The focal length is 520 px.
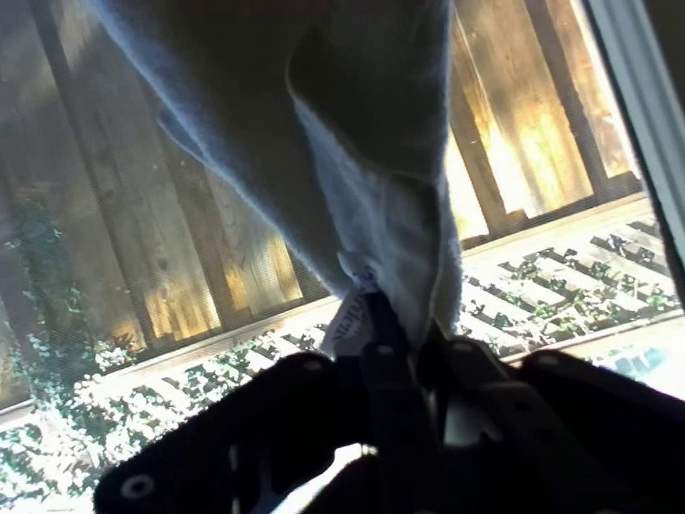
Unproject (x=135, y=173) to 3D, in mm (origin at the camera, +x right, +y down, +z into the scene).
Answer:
(-666, -270, 1641)

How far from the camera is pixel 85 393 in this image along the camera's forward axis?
171.0cm

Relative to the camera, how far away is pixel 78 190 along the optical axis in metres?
1.670

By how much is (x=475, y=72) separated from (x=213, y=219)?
2.939ft

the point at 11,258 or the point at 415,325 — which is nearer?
the point at 415,325

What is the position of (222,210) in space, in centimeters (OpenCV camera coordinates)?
(-37.8, -14.6, 161.5)

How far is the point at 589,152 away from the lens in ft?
5.041

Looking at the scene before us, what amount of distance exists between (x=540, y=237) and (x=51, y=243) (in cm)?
154.6

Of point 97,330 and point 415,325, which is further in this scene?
point 97,330

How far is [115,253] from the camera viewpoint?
166.9 cm

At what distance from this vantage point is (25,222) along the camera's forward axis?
1.699 meters

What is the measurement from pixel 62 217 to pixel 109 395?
24.38 inches

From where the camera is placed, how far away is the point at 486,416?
0.330ft

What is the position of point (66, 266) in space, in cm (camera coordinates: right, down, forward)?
(-92.6, 3.2, 169.1)

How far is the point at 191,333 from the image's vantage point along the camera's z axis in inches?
65.41

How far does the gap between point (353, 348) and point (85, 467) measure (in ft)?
6.395

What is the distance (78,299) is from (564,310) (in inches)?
59.86

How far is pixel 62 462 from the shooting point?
5.686 ft

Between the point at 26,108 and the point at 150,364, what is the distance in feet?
3.106

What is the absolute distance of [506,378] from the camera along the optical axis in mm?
116
